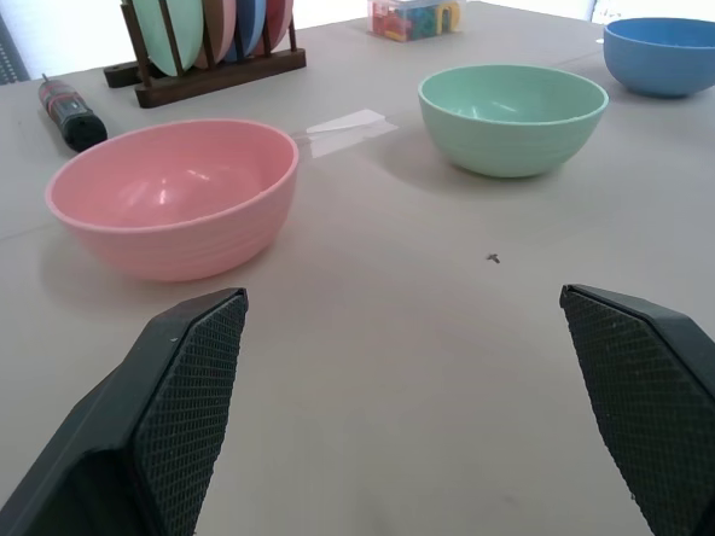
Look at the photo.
Q1. Say whether the surface at (592,215) sits closer to the lens than the surface at (627,376) does. Answer yes or no.
A1. no

Q2. From the camera, how far is the pink bowl located at (172,197)? Answer in a sentence.
A2. The range from the camera to the pink bowl located at (172,197) is 33.6 cm.

Q3. How much farther than the surface at (402,231) is the surface at (115,69) from the camera? Answer in a sentence.
A3. Along the depth axis, the surface at (115,69) lies beyond the surface at (402,231) by 26.9 cm.

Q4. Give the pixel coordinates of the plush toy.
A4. I don't see any plush toy in this image.

